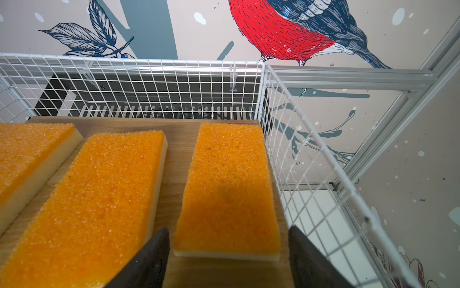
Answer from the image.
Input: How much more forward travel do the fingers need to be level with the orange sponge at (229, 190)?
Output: roughly 1.3in
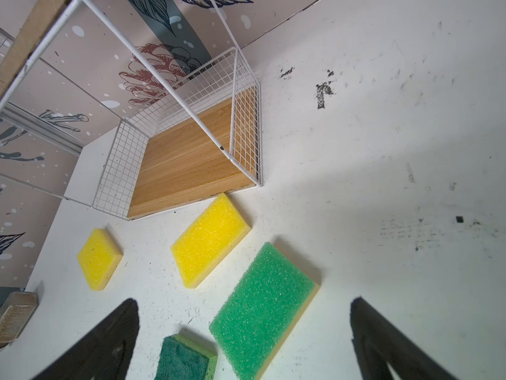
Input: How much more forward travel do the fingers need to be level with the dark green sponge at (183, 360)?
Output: roughly 2.9in
